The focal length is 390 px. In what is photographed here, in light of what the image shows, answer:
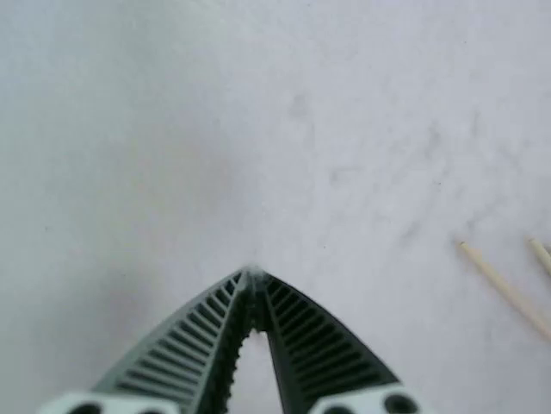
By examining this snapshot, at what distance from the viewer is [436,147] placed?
7.91 inches

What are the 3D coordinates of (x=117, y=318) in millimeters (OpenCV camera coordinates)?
(-80, 56, 198)

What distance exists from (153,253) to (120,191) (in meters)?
0.038

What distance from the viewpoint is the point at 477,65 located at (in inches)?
8.13

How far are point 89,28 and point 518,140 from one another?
0.242 meters

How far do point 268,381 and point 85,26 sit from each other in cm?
21.8

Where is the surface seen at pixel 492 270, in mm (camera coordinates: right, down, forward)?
(105, 31, 190)

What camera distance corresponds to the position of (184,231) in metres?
0.203

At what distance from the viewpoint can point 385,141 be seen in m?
0.203

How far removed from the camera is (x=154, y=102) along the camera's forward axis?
214 mm

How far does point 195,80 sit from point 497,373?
0.212m

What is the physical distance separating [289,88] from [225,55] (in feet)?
0.135

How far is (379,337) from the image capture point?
18.9 centimetres

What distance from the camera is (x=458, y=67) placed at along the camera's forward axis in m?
0.207

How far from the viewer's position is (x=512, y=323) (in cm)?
18.6

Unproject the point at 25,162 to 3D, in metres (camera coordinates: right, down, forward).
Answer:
(-0.137, -0.025, 0.213)

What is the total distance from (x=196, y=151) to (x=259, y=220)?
0.051 meters

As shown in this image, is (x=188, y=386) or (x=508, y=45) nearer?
(x=188, y=386)

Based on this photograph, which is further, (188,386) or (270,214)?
(270,214)

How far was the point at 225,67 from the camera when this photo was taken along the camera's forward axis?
0.705 feet

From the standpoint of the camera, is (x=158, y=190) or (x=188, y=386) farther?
(x=158, y=190)
